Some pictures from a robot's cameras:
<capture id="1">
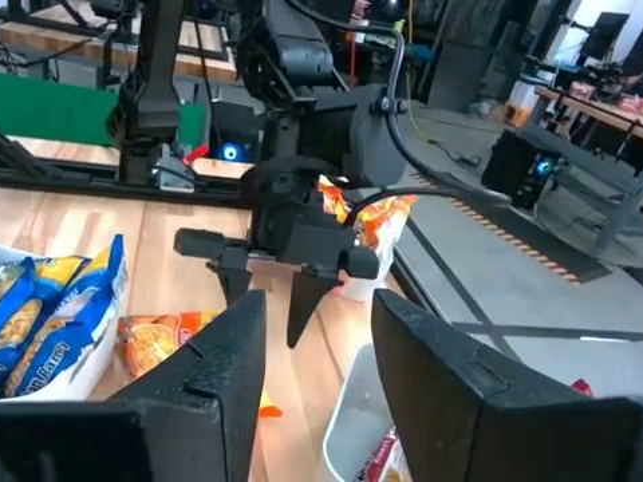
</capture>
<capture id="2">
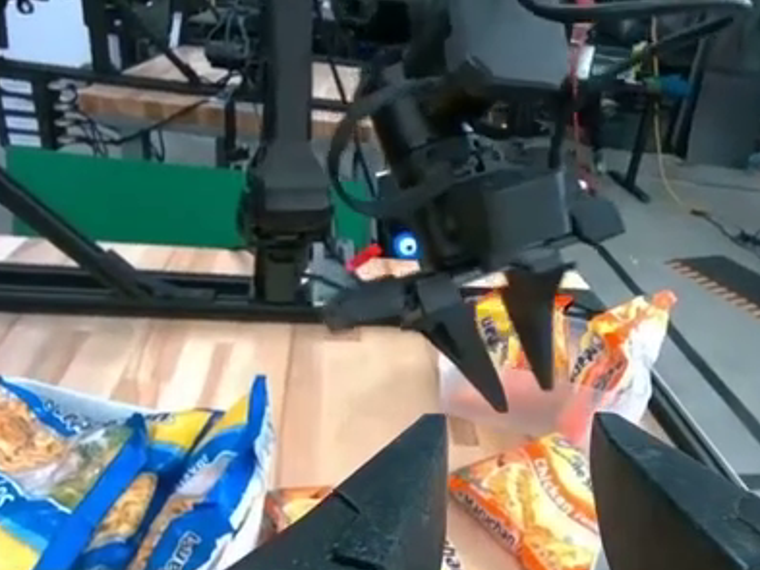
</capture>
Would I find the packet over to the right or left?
right

